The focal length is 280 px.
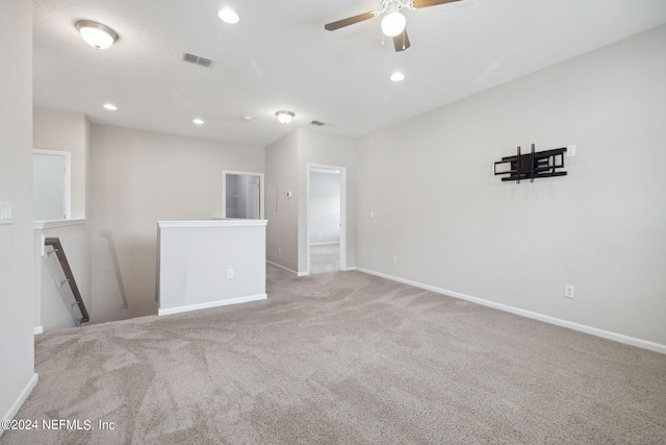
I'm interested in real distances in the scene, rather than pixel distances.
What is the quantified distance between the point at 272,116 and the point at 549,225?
163 inches

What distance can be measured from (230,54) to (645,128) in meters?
3.93

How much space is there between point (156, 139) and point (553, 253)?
6817 millimetres

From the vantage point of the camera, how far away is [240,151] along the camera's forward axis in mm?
6566

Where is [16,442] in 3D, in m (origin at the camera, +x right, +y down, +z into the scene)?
(-1.59, 1.10, 1.40)

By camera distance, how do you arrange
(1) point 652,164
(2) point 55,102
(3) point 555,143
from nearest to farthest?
(1) point 652,164 → (3) point 555,143 → (2) point 55,102

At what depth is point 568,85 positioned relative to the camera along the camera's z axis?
2916 mm

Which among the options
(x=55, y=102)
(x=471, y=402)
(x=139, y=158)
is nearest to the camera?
(x=471, y=402)

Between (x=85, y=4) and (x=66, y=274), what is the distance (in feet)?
9.22

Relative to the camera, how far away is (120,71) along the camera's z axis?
3168 mm

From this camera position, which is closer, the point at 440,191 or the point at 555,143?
the point at 555,143

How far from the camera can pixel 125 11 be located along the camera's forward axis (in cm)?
225

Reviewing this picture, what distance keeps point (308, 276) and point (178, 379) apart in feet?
10.8

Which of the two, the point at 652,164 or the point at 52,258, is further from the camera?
the point at 52,258

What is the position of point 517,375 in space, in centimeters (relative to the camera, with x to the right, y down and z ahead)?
(136, 113, 205)

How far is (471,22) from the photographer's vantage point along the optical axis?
2.35m

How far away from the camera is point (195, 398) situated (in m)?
1.75

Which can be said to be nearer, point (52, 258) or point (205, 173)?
point (52, 258)

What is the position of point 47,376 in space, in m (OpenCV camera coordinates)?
(-2.01, 1.08, 1.96)

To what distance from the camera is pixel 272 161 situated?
646cm

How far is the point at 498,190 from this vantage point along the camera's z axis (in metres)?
3.50

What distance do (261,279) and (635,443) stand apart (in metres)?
3.51

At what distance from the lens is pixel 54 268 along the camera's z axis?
3.34 metres
